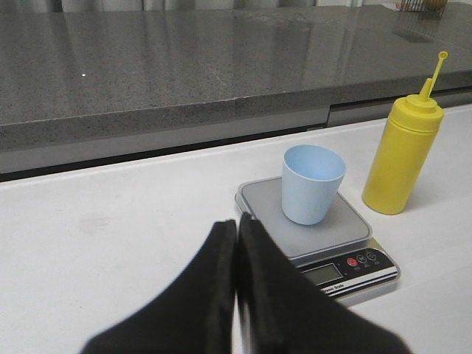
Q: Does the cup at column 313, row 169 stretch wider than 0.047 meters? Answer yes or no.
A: yes
